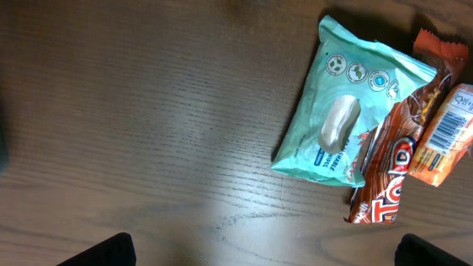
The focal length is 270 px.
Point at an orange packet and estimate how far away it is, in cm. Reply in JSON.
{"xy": [469, 105], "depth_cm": 19.8}
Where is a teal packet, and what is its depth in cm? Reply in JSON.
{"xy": [364, 76], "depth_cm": 17.9}
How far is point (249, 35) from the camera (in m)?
0.20
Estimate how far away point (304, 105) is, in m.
0.21
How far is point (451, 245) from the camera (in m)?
0.31
